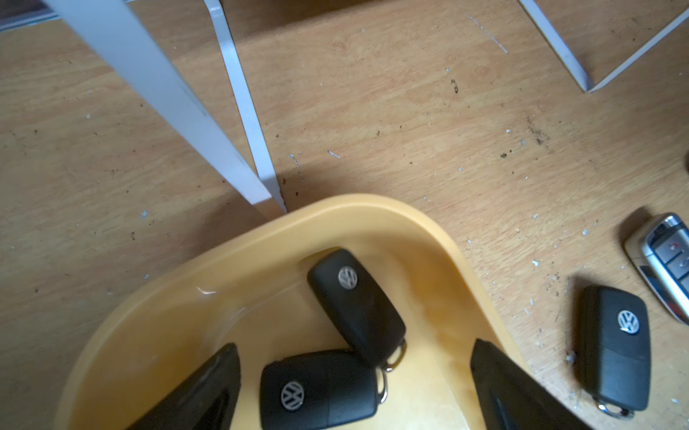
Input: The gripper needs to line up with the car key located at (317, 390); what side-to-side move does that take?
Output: Should be 1.9 cm left.
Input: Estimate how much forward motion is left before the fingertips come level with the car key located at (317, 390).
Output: 1.2 cm ahead.
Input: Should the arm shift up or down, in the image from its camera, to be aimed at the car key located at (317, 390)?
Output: Head down to aim at the car key located at (317, 390).
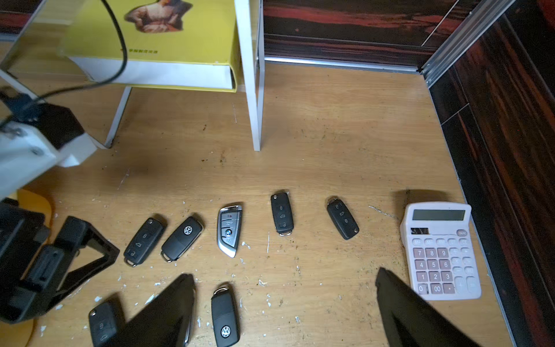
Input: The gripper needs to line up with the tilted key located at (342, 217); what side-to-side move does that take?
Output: Should be 10.6 cm right.
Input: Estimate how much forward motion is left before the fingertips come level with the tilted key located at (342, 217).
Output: 21.1 cm ahead.
